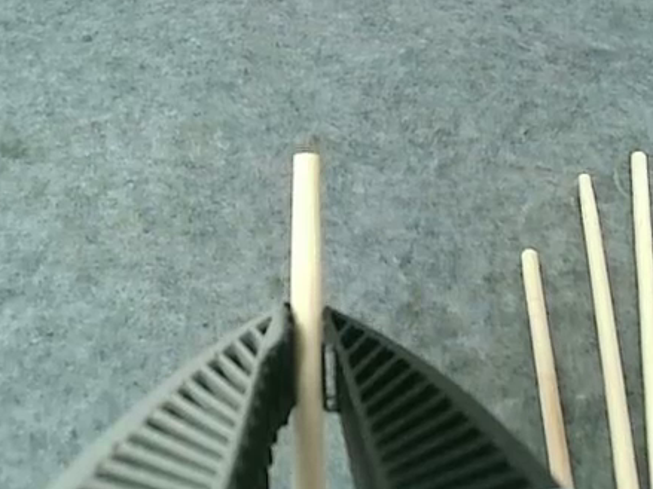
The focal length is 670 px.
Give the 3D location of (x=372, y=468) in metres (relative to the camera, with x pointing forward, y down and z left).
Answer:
(0.093, 0.031, -0.006)

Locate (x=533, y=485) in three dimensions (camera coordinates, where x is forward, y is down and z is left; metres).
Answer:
(0.083, 0.030, -0.025)

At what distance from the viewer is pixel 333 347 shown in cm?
12.3

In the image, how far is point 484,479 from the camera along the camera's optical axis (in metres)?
0.087

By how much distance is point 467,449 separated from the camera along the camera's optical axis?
0.091 m

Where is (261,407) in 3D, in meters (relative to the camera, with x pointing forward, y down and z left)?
(0.105, 0.025, 0.010)

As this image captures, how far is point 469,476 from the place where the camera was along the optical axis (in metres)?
0.087

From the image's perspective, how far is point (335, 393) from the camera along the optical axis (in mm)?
123

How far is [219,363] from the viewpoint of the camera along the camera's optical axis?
0.368 feet

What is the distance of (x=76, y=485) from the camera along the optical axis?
87 millimetres

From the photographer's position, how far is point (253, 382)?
0.345 ft

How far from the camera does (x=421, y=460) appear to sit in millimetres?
92
